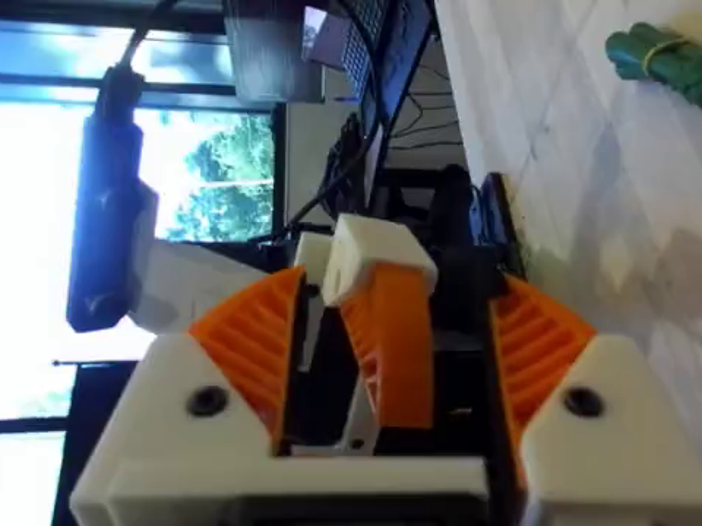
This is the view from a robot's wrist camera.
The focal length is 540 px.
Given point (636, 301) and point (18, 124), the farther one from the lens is point (18, 124).
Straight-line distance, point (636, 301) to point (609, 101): twelve centimetres.
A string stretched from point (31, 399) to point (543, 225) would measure two hundred sixty-four centimetres.
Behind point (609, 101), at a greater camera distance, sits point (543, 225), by nine centimetres.
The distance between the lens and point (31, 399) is two hundred forty-four centimetres.
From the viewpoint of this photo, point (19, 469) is two hundred twenty-four centimetres away.
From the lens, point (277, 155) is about two hundred eighty-eight centimetres away.
